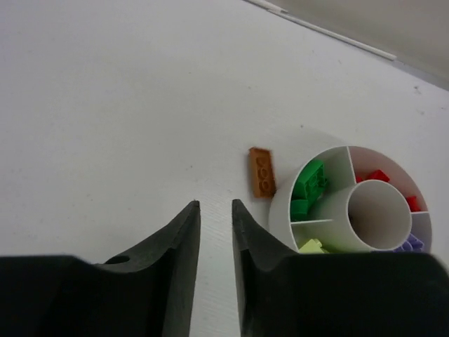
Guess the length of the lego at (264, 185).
About 6.6 centimetres.
